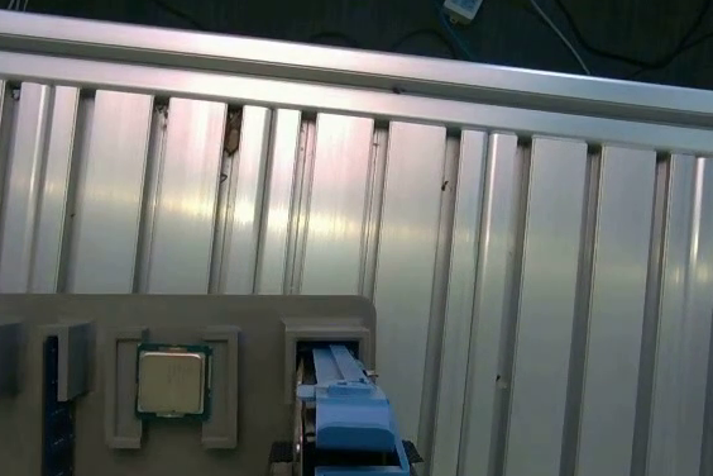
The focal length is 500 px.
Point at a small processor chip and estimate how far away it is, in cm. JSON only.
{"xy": [172, 372], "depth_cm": 24.5}
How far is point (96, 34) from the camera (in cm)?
26.8
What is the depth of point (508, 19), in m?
1.151
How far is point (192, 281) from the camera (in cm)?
26.6
